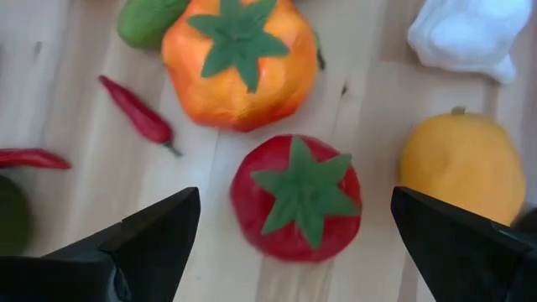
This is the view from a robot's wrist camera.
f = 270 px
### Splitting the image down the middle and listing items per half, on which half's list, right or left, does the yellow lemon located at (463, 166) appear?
right

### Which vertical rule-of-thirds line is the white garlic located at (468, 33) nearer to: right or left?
right

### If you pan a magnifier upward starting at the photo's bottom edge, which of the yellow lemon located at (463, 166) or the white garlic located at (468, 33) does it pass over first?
the yellow lemon

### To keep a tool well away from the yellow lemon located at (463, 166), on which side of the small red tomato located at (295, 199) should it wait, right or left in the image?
left

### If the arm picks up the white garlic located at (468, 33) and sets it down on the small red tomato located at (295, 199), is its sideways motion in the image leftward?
yes

